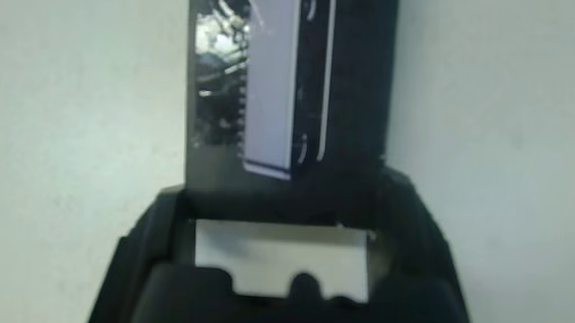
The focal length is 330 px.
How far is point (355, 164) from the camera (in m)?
0.095
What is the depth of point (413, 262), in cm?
7.3
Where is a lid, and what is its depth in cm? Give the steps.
Location: (288, 51)
Edge pixels: (189, 74), (390, 82)
Size in pixels = √((390 - 189)² + (82 - 74)²) = 201 px
Real size ≈ 5.8 cm
Depth = focal length × real size / size in pixels = 330 × 5.8 / 201 = 9.5 cm
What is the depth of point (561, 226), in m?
0.112
